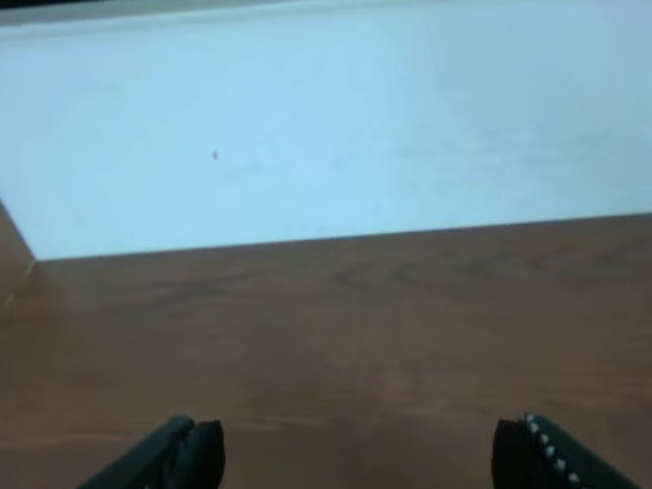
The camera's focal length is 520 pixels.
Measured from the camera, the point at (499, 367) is 63 cm away.
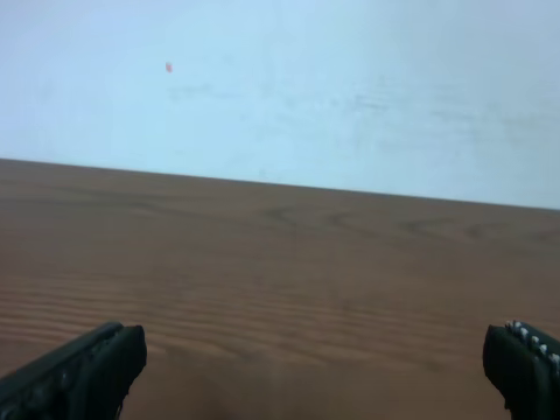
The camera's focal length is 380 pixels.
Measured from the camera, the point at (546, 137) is 56 cm away.
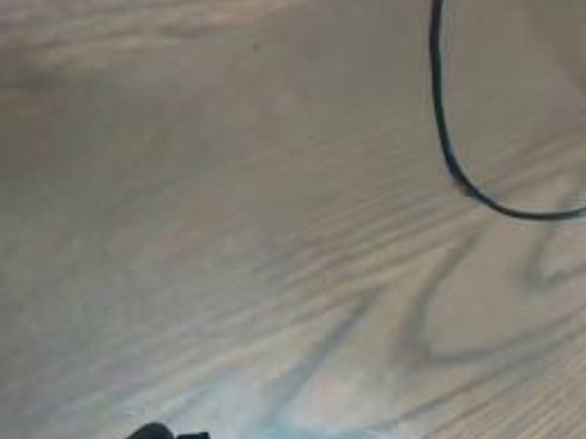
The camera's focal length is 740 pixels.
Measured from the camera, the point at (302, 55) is 46 cm away.
